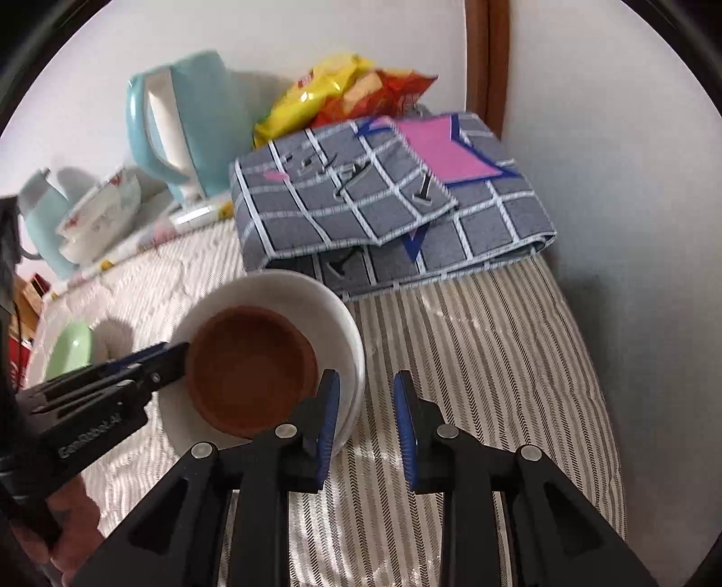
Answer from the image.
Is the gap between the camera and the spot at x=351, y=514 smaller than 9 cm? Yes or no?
No.
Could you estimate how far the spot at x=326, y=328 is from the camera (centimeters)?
It's about 14.8 cm away.
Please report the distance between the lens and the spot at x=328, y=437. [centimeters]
It's roughly 8.2 cm from the lens.
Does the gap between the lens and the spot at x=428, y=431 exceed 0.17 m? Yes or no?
No.
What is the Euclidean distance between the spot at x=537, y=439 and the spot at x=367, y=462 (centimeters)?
11.2 cm
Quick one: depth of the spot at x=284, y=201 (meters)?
It's about 0.202 m away.
